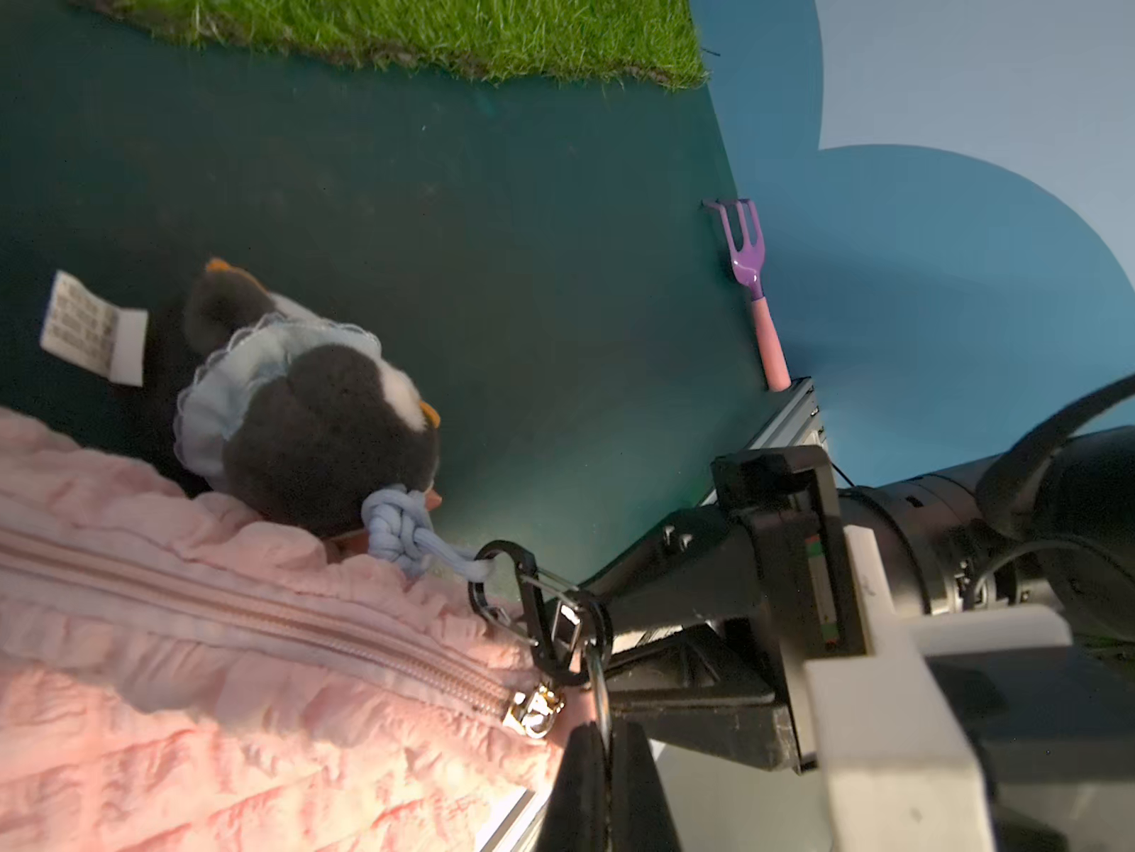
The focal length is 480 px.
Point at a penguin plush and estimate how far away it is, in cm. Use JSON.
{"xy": [271, 410], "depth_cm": 15.6}
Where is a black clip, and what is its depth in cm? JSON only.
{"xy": [578, 608], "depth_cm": 13.5}
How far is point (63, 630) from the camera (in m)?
0.102
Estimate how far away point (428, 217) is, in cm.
27.3
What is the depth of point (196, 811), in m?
0.138
